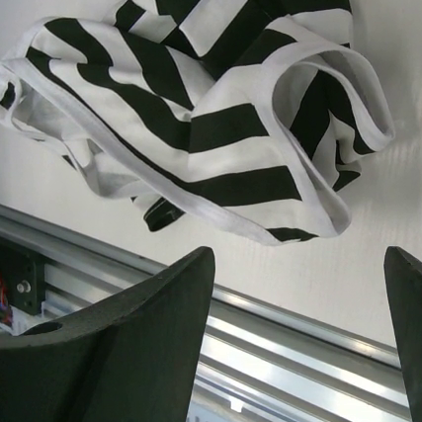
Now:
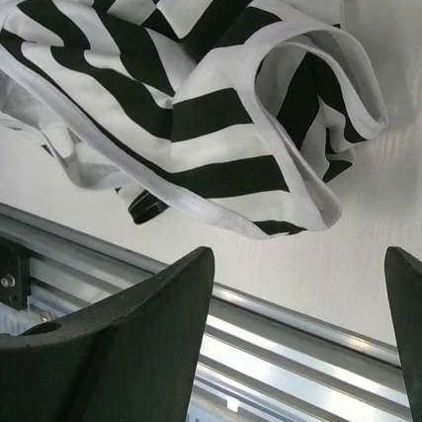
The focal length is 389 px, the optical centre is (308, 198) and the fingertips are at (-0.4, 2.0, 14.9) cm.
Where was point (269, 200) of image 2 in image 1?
[282, 208]
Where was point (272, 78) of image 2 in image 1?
[285, 94]
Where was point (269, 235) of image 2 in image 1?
[281, 242]
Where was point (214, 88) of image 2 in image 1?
[233, 103]
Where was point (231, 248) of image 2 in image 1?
[243, 254]
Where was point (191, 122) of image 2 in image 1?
[208, 134]
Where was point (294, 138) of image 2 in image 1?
[306, 150]
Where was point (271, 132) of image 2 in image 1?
[285, 144]
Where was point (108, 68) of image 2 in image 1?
[130, 84]
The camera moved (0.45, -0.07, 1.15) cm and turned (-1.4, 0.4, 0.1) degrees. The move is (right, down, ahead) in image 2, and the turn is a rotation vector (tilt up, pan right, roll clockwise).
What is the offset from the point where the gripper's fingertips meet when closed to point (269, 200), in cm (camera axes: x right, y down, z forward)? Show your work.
Same point in image 1: (282, 208)
Lens distortion: small
Corrected for the turn = (282, 208) rotated by (1.4, -0.4, -0.1) degrees = (279, 199)
Disparity in x = 279 - 269 = 10 px
Pixels from centre = 279 - 308 = -29 px
Depth = (focal length * move right - pixels from centre * move ahead) / disparity = (389 * 0.45 - (-29) * 1.15) / 10 = (175.05 - (-33.35)) / 10 = 208.4 / 10 = 20.8 cm
Right of the camera = (x - centre x) * depth / focal length = (269 - 308) * 20.8 / 389 = -2.1 cm
Down from the camera = (y - centre y) * depth / focal length = (200 - 198) * 20.8 / 389 = 0.1 cm
Offset = (right, down, depth) - fingertips = (-2.1, 0.1, 20.8) - (-0.4, 2.0, 14.9) = (-1.7, -1.9, 5.9) cm
Is that point where the fingertips would close? no
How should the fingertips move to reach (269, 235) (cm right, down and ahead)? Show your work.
Same point in image 1: (281, 242)
Lens distortion: small
Corrected for the turn = (281, 242) rotated by (1.4, -0.4, -0.1) degrees = (278, 232)
Disparity in x = 278 - 269 = 9 px, too small to triangulate
Estimated depth ≈ 21.8 cm
Right of the camera = (x - centre x) * depth / focal length = (269 - 308) * 21.8 / 389 = -2.2 cm
Down from the camera = (y - centre y) * depth / focal length = (235 - 198) * 21.8 / 389 = 2.1 cm
Offset = (right, down, depth) - fingertips = (-2.2, 2.1, 21.8) - (-0.4, 2.0, 14.9) = (-1.8, 0.1, 6.9) cm
Is that point where the fingertips would close? no
